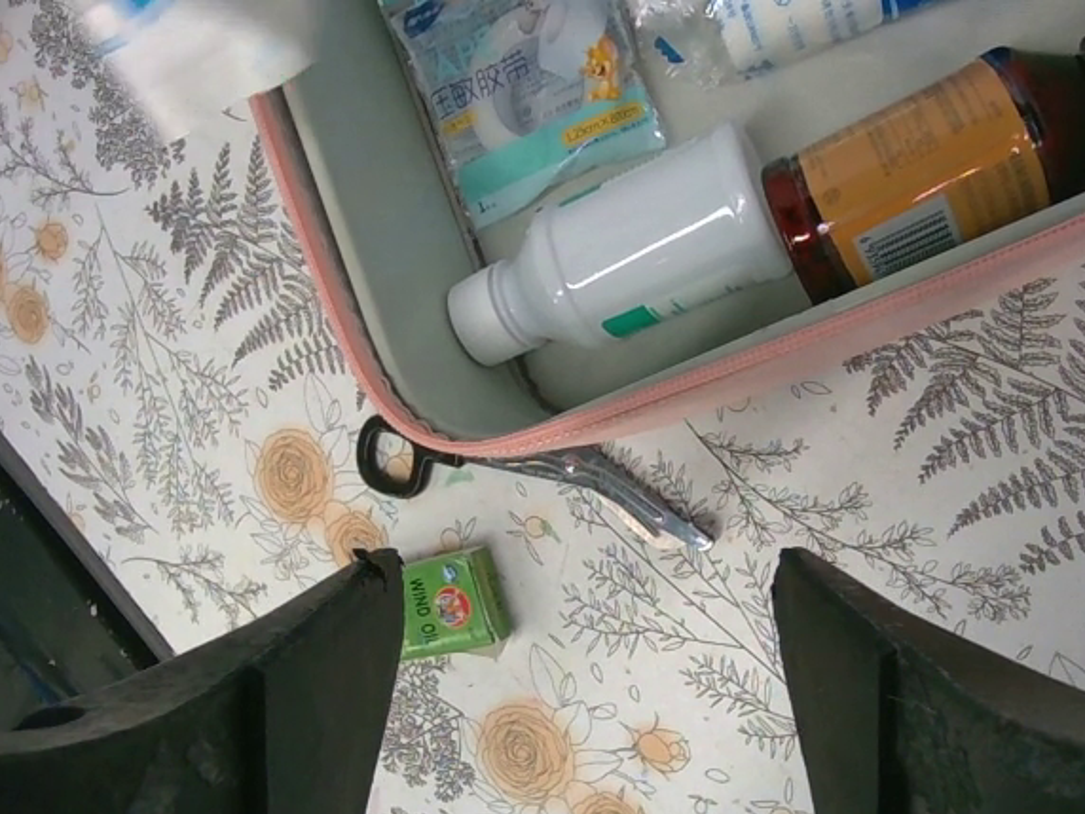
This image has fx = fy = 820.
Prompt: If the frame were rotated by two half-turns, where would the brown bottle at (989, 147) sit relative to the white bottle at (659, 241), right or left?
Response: right

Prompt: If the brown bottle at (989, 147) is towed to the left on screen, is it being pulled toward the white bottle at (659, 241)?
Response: yes

